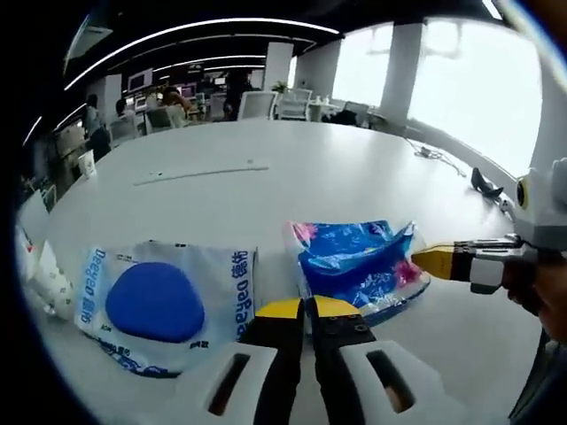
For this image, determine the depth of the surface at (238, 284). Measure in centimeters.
approx. 13.9 centimeters
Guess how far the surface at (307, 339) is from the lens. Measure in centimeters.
approx. 11.9 centimeters
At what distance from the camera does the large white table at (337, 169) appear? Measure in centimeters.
approx. 38.4 centimeters
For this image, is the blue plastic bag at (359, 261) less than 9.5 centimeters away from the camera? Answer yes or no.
no
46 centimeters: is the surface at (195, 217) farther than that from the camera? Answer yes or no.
no
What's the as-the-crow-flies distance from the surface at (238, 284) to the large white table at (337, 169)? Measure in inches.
approx. 12.5 inches
